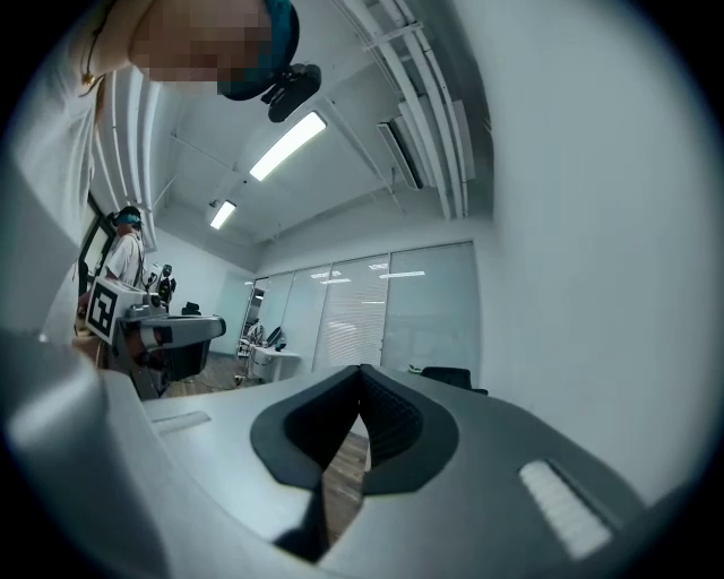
> Which is closest to the camera between the spot at [304, 225] and the spot at [347, 283]?
1) the spot at [304, 225]
2) the spot at [347, 283]
2
> Distance of the spot at [218, 387] from the lens?
1) 2.1 m
2) 4.4 m
1
> I'm trying to figure out if the spot at [290, 303] or the spot at [238, 305] is closer to the camera. Which?
1) the spot at [238, 305]
2) the spot at [290, 303]
2
> Please report how much more distance separates the camera from the spot at [264, 260] than from the spot at [293, 253].
1) 3.4 m
2) 2.1 m
3) 0.8 m
4) 1.3 m
3
> How far is the spot at [264, 260] away from the spot at [304, 225]?
1) 0.4 m
2) 1.9 m
3) 0.9 m
2
> Report the point-to-point distance between the spot at [218, 387] and the spot at [238, 305].
1) 4.9 m
2) 2.7 m
2
